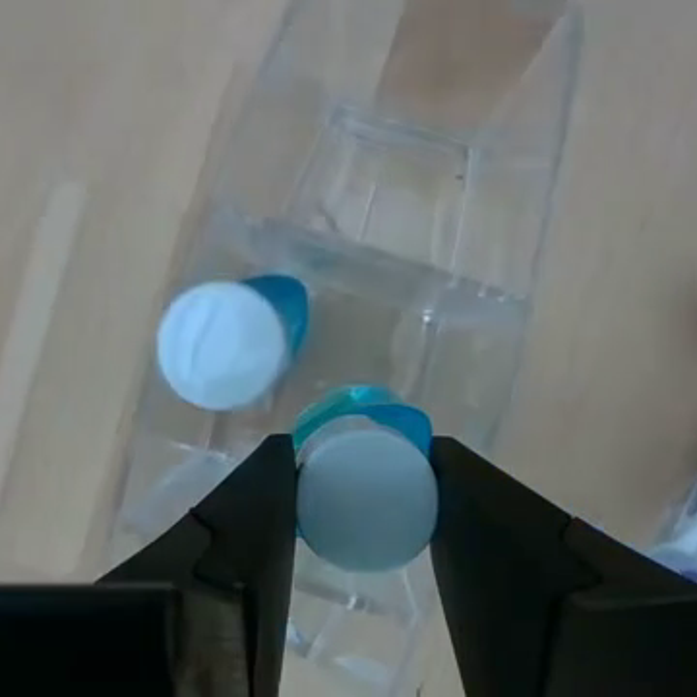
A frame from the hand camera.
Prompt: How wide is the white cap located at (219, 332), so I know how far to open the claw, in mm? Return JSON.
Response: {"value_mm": 22}

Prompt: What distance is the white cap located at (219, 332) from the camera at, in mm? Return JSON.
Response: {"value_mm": 106}

